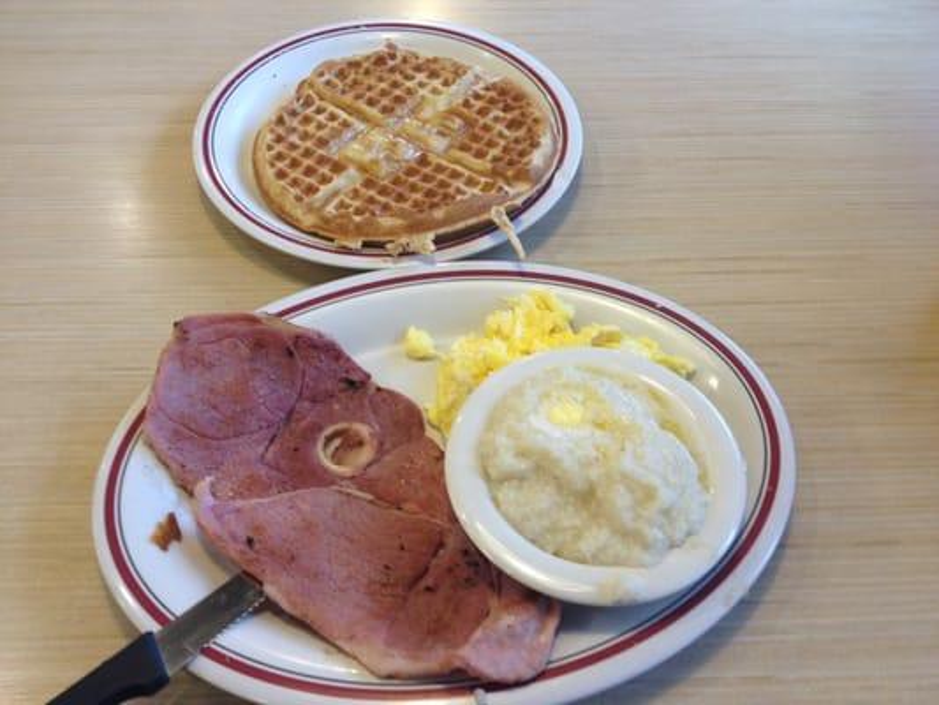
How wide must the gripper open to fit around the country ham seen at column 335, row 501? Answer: Approx. 4.0 inches.
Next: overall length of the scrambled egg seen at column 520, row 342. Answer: Approx. 5.2 inches.
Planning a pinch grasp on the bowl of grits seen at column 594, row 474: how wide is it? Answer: Approx. 5.0 inches.
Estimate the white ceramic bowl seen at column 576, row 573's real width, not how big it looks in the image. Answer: Approx. 4.9 inches.
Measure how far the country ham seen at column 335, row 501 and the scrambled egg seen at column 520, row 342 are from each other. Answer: Approx. 5.0 inches.
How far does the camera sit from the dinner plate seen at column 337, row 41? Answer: Approx. 35.2 inches.
